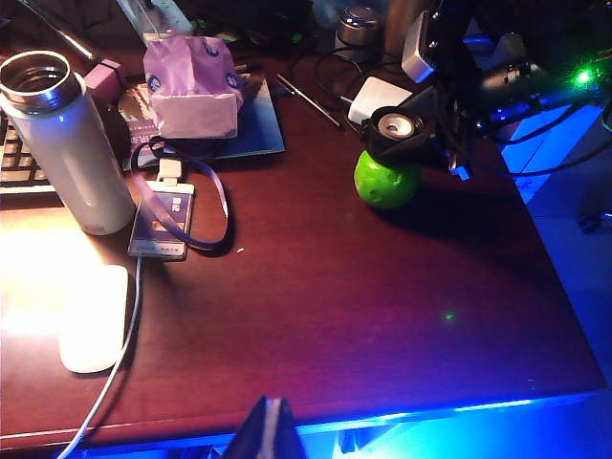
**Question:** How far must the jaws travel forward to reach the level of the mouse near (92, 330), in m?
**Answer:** 0.263

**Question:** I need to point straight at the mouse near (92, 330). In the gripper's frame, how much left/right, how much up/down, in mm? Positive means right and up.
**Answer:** (-213, -216)

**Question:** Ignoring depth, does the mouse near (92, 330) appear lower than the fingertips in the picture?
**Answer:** no

